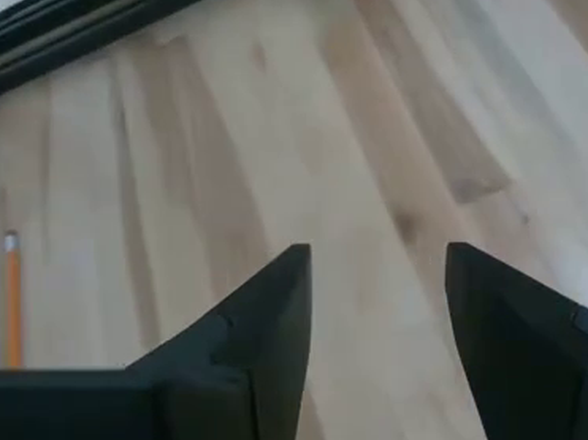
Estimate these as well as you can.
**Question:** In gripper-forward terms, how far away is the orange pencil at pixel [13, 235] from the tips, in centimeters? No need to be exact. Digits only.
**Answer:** 28

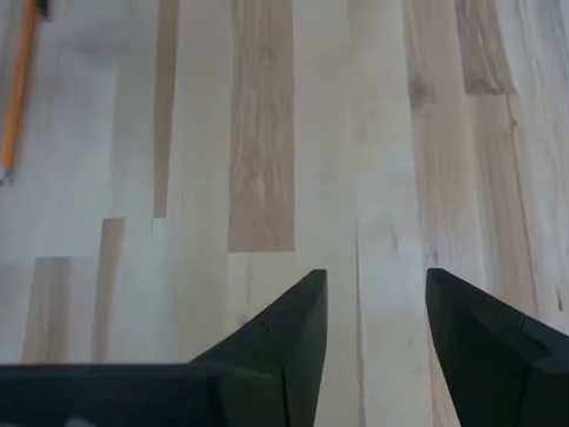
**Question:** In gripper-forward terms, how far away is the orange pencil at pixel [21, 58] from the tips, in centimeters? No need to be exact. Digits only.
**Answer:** 22

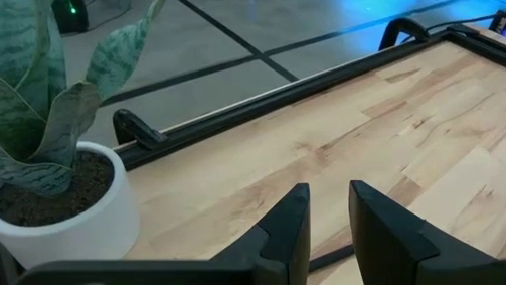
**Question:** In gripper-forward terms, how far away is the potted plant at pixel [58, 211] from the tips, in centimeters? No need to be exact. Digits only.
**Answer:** 11

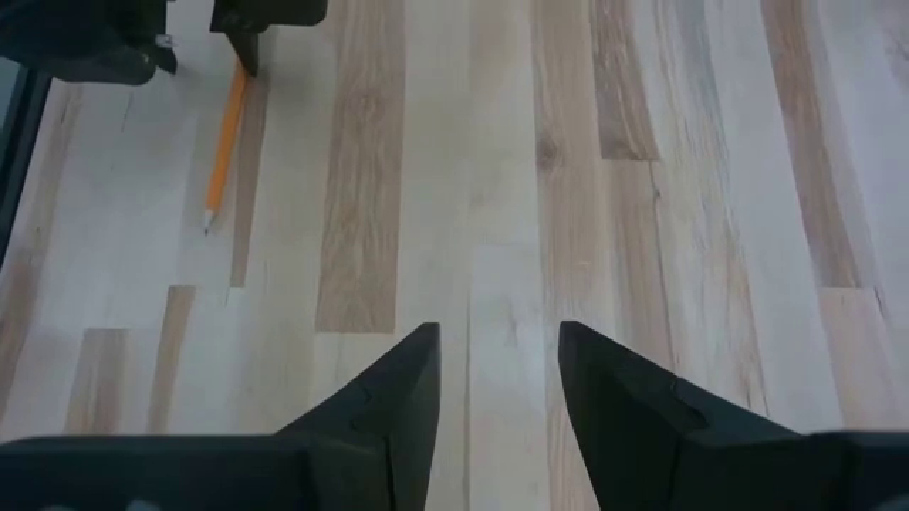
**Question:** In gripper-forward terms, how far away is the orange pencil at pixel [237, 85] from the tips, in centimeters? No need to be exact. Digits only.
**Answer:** 23

